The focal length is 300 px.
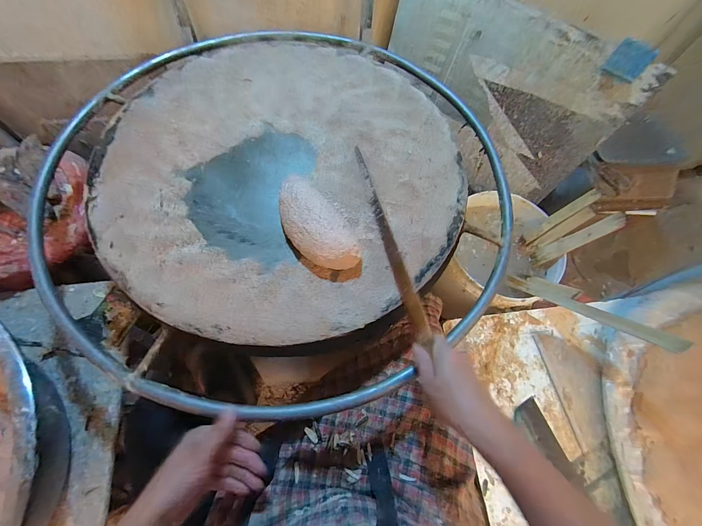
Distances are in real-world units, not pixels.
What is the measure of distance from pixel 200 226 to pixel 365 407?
0.388 metres

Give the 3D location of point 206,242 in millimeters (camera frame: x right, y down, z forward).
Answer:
(-221, -31, 455)

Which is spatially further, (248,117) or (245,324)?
(248,117)

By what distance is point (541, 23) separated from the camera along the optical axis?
24.73 inches

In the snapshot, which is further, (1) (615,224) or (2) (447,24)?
(2) (447,24)

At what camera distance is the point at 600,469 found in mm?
537

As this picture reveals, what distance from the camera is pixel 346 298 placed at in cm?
43.5

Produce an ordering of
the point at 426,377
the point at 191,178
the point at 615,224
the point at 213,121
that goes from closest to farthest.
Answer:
1. the point at 426,377
2. the point at 191,178
3. the point at 213,121
4. the point at 615,224

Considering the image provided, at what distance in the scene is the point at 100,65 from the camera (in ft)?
2.638

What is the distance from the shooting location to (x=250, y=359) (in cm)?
105.5

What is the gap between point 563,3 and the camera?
0.865 meters

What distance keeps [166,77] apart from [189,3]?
255 mm

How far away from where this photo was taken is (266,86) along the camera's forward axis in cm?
59.1

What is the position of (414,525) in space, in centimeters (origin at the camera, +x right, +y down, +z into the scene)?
(7.8, 32.7, 37.0)

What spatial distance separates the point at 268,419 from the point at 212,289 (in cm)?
19.6

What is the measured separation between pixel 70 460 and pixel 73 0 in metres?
0.983

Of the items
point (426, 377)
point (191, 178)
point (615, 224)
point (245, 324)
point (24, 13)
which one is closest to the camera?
point (426, 377)

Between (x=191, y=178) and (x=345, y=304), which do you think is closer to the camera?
(x=345, y=304)

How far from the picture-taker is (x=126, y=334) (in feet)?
1.954

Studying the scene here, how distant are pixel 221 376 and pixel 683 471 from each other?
1126 millimetres

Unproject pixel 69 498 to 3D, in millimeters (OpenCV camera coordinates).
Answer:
(-473, 395, 498)

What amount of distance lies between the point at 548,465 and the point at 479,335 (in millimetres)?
338

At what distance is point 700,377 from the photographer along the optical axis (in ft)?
1.825
